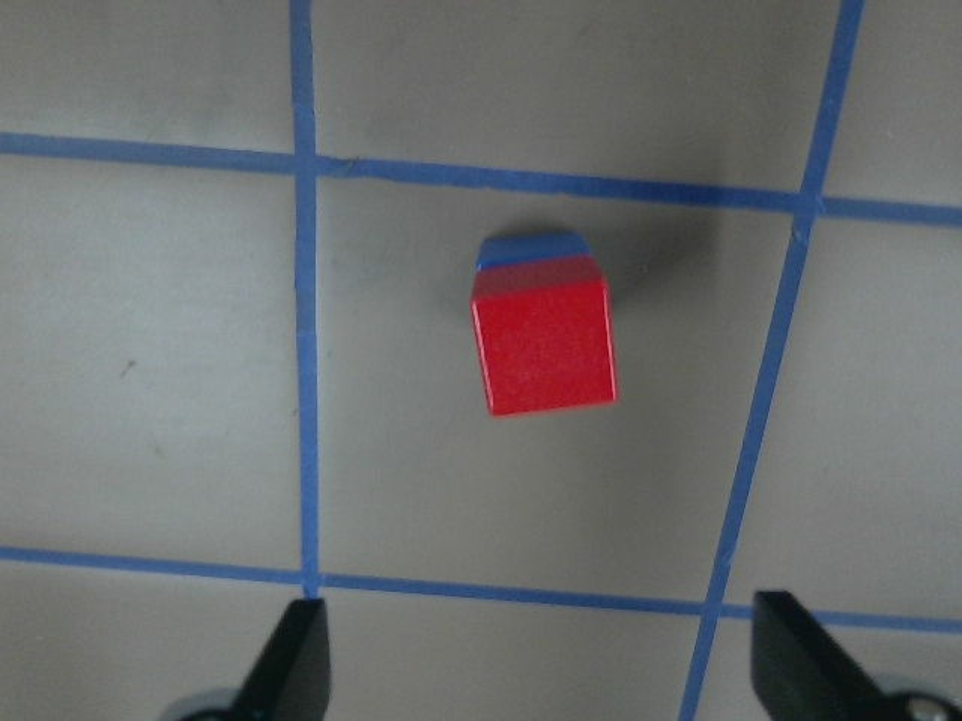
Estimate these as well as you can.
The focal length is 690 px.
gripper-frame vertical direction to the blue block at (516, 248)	up
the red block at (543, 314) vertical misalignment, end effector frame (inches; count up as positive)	2.6
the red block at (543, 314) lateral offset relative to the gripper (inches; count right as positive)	0.4
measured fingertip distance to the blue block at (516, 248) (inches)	7.5
